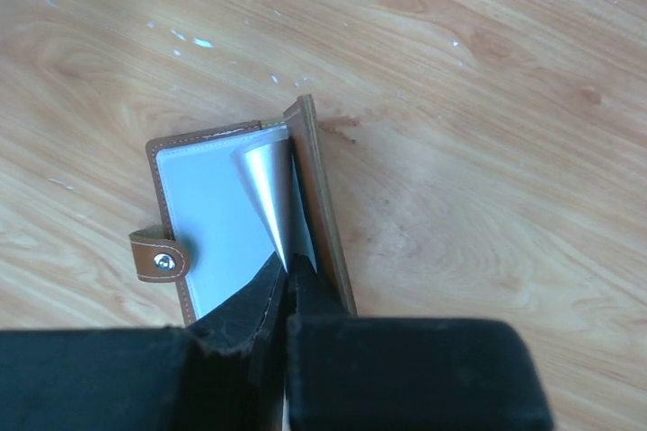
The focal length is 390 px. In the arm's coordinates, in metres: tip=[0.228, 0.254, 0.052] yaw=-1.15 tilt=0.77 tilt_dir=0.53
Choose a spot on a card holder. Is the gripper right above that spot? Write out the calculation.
Card holder: pixel (221, 186)
Where the gripper would land: (303, 241)
Error right in the image ≈ -0.035 m
Error up in the image ≈ 0.028 m
Image right, in the arm's axes = (cos(yaw), sin(yaw)) = (cos(-1.15), sin(-1.15)) = (0.408, -0.913)
Image up, in the arm's axes = (-sin(yaw), cos(yaw)) = (0.913, 0.408)
Move = error right × image right + error up × image up = -0.035 × (0.408, -0.913) + 0.028 × (0.913, 0.408) = (0.011, 0.043) m
Goal = tip + move = (0.228, 0.254) + (0.011, 0.043) = (0.239, 0.297) m
Length of the move = √(0.011² + 0.043²) = 0.044 m
Lined up (within 0.02 m)? 0.044 ≥ 0.02, so no
